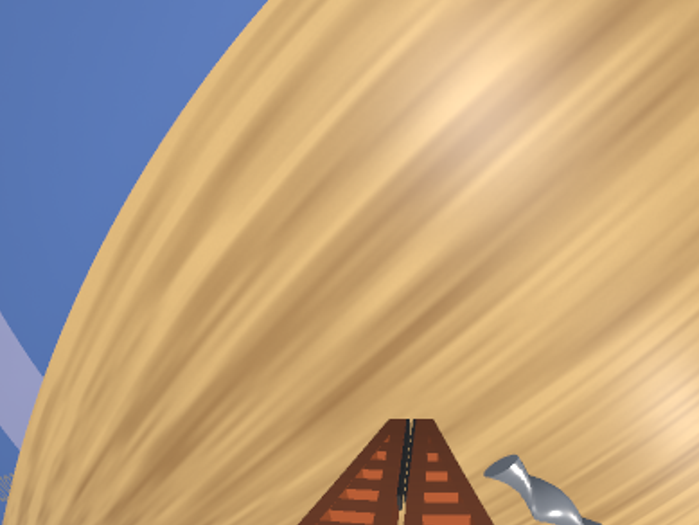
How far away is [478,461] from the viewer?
0.113 meters

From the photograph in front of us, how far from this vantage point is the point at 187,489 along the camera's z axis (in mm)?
143

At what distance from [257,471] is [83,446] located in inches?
2.83

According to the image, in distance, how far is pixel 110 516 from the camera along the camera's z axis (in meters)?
0.166

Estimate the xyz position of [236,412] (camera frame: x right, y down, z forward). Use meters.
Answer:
(-0.031, 0.039, 0.122)

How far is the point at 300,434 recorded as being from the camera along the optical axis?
0.121 meters

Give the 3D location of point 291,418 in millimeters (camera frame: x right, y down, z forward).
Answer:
(-16, 39, 119)

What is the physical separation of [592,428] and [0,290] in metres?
0.180

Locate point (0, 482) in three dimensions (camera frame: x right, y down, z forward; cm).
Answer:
(-18.9, 11.0, 19.1)

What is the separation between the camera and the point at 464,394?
0.106m

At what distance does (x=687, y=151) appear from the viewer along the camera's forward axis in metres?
0.075

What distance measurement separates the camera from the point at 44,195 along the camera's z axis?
0.369ft

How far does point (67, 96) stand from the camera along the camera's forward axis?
100 mm

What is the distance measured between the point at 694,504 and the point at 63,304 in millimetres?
199

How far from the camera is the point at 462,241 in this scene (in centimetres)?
9.2
